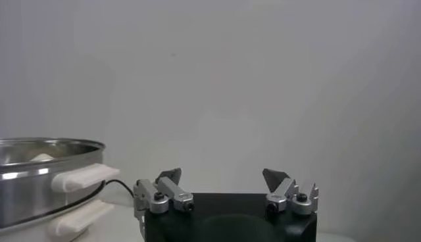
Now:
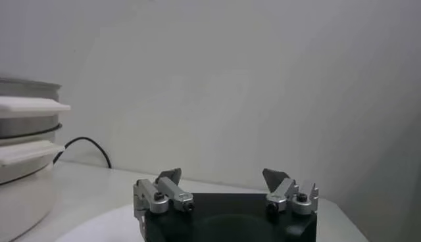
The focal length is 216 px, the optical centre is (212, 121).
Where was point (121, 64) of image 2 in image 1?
[147, 110]
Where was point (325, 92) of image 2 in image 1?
[340, 134]
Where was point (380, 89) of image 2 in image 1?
[392, 130]
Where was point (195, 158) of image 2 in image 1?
hidden
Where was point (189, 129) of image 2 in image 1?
[211, 169]
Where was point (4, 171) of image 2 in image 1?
[70, 233]
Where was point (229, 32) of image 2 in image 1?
[247, 81]
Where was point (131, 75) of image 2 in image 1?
[156, 121]
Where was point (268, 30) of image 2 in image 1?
[282, 79]
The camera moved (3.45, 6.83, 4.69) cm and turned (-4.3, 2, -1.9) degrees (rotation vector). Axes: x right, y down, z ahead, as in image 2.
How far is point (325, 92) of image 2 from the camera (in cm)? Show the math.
In image 1: (340, 134)
Lens distortion: small
Without the rotation = (340, 134) rotated by (4.3, -2, 1.9) degrees = (330, 122)
Shift in y = 122 - 92 = 30 px
Pixels from centre = 122 - 121 = 1 px
Depth = (focal length * move down - pixels from centre * move ahead) / shift = (216 * 6.83 - 1 * 4.69) / 30 = (1475.28 - 4.69) / 30 = 1470.59 / 30 = 49.0 cm
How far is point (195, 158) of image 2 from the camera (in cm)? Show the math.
In image 1: hidden, so can't triangulate
Depth ~ 56.9 cm
